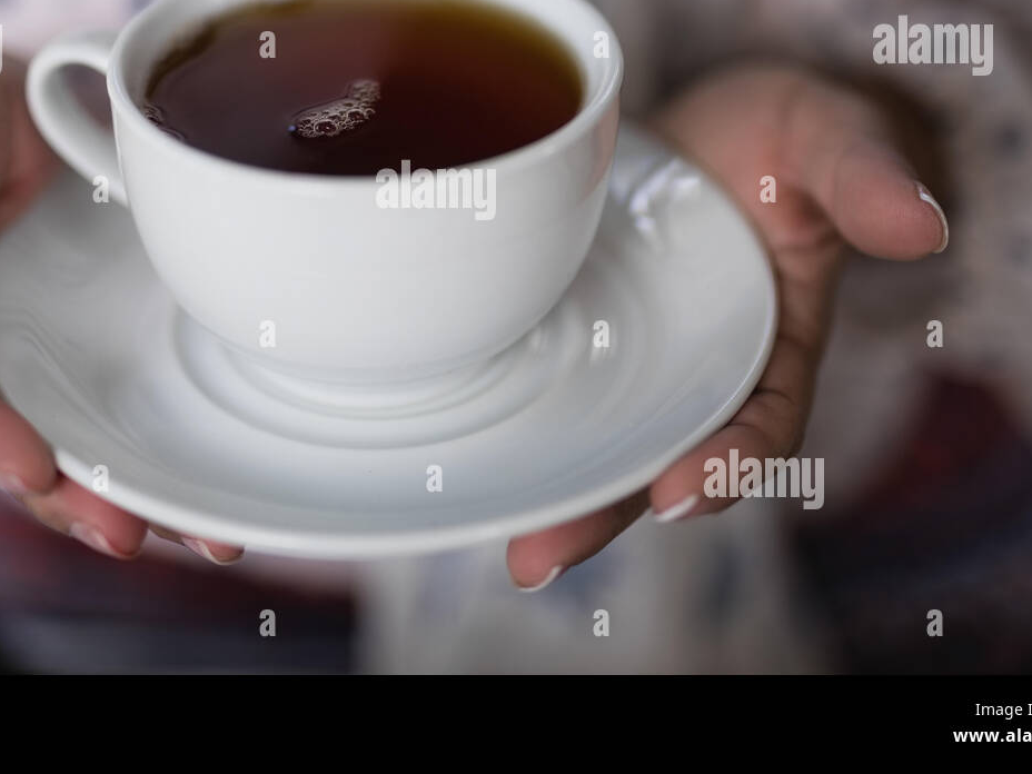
the dark brown tea at column 365, row 81 to the white saucer at column 364, row 443 dist: 7.0cm
the white saucer observed depth: 27.2cm
distance from the surface at column 663, row 248 to the surface at column 398, row 444: 7.4cm
the dark brown tea z distance from camera: 29.3cm
range to the surface at column 398, row 444: 27.3cm
farther item, the surface at column 663, row 248 vs the surface at column 436, row 198: The surface at column 663, row 248
the surface at column 668, row 582 depth estimate: 38.2cm
measured distance the surface at column 668, row 582 to the surface at column 436, row 198: 17.4cm
